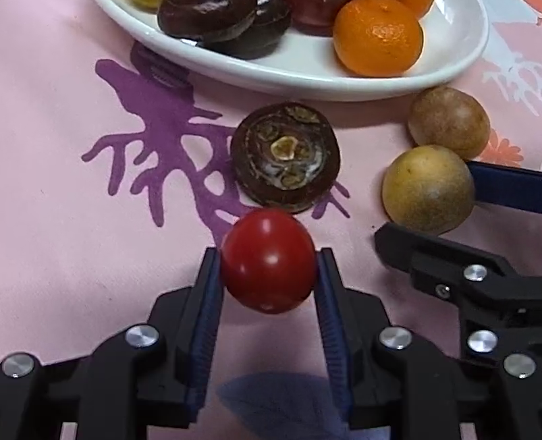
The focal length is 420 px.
[request] What is the depth value of the spot at (295, 250) in cm? Round it. Number only.
[reply] 11
[request] is the spot at (47, 297) more distant from the lens than the spot at (275, 50)
Yes or no?
[reply] no
[request] how far away is the spot at (92, 185) from the camera in this shot
[cm] Round it. Number only.
[reply] 15
[request] Need depth of the spot at (227, 399) from the camera. [cm] Round it. Number only.
[reply] 13
[request] Work out how far the spot at (158, 231) is from the camera's viewpoint. [cm] Round it. Number only.
[reply] 15
